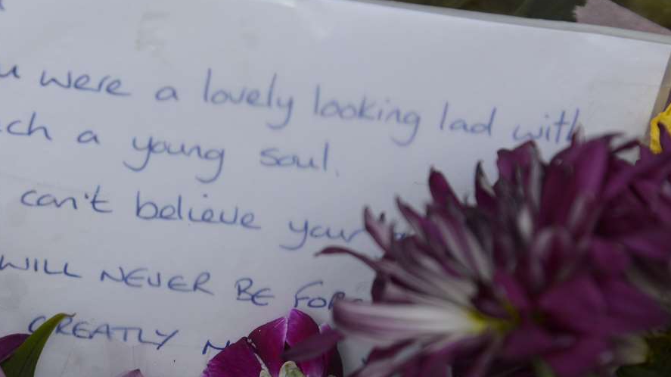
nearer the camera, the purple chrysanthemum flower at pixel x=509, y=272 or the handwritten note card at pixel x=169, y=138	The purple chrysanthemum flower.
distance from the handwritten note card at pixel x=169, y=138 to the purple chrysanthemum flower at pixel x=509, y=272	3.4in.
